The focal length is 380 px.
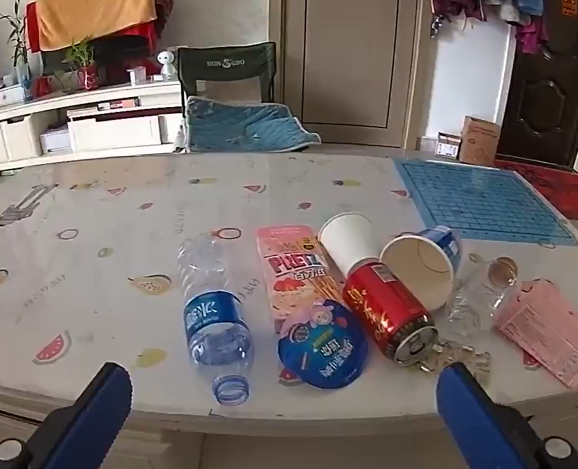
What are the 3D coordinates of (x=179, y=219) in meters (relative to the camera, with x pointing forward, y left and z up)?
(0.626, 0.183, 0.026)

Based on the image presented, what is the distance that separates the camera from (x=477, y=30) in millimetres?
1947

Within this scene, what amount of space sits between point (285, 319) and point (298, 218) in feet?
0.860

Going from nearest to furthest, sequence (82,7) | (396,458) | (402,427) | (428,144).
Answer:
(402,427), (396,458), (82,7), (428,144)

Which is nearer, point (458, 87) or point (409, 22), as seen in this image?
point (409, 22)

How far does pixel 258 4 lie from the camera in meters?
1.909

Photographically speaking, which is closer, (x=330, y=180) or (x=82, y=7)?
(x=330, y=180)

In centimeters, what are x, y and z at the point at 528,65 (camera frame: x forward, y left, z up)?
(212.7, -167.6, 123.1)

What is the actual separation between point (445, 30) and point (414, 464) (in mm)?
2298

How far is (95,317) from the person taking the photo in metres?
0.423

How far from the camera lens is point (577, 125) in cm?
233.9

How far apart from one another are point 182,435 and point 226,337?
0.268 metres

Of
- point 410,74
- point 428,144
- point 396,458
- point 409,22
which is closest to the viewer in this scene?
point 396,458

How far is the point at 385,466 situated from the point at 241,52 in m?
1.420

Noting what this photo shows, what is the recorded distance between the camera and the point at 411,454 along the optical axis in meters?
0.610

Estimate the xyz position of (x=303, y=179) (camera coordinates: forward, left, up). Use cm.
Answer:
(77.4, -2.9, 11.3)

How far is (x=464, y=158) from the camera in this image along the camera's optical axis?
2228 millimetres

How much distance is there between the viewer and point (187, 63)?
130.9 centimetres

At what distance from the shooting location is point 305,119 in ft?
7.528

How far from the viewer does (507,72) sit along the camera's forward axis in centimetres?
206.2

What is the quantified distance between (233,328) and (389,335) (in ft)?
0.496

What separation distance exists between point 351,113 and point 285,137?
1.117m

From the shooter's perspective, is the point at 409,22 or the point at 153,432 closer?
the point at 153,432
